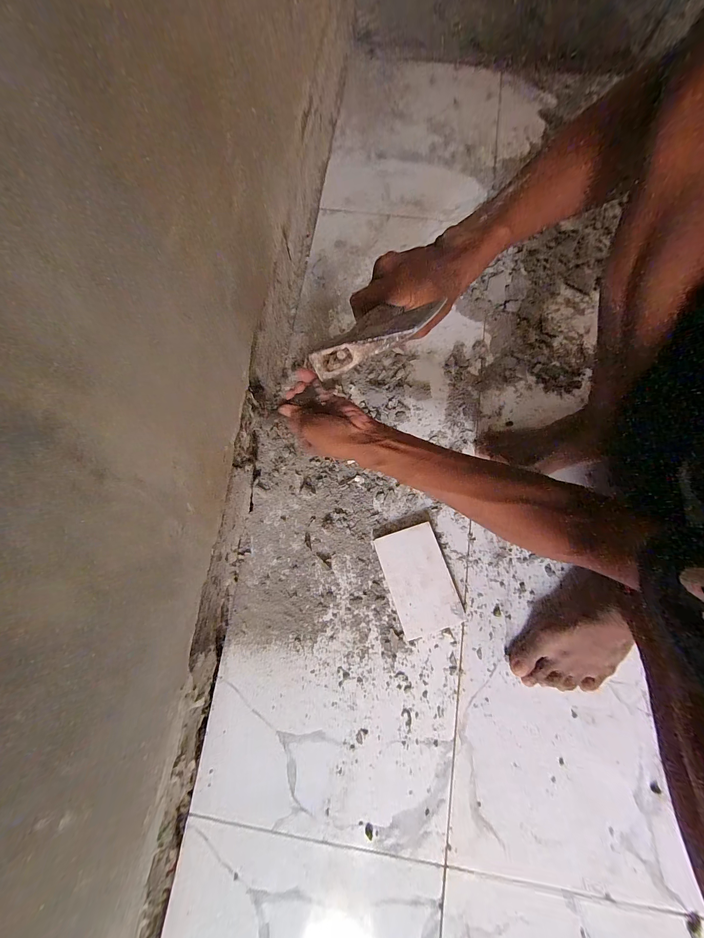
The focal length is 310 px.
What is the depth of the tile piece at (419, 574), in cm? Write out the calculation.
Endpoints: (401, 530), (437, 634)
Actual size ≈ 16.3 cm
Apparent size = sqrt((437 - 401)^2 + (634 - 530)^2) = 110 px
Distance from the camera = focal length * actual size / apparent size = 310 * 16.3 / 110 = 45.9 cm
